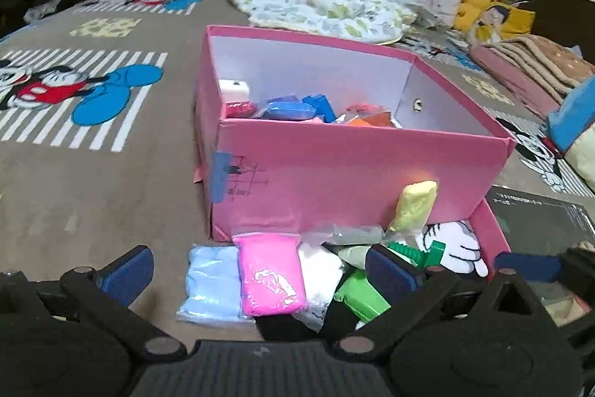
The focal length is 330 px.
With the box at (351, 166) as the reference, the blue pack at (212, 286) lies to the left in the picture.
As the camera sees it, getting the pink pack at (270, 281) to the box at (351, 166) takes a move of 5.8 centimeters right, 7.5 centimeters up and 1.9 centimeters forward.
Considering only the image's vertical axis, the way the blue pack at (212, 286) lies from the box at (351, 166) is down.
